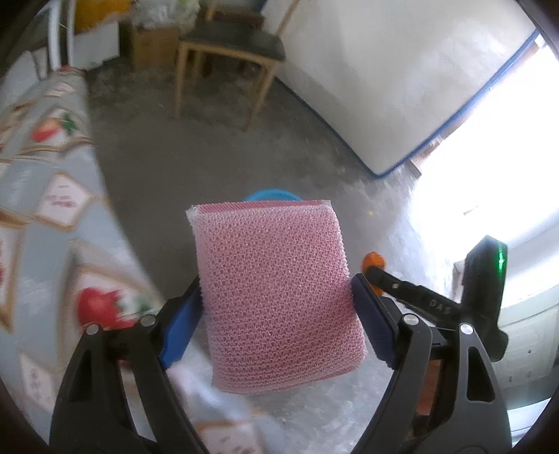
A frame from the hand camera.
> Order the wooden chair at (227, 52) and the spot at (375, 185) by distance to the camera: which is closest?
wooden chair at (227, 52)
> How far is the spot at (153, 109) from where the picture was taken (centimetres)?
80.0
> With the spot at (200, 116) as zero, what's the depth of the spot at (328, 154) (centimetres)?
21.9
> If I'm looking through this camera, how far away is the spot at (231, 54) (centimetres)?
57.3
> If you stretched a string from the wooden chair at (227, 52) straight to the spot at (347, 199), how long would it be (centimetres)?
83.4
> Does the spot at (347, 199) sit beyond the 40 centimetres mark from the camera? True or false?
true
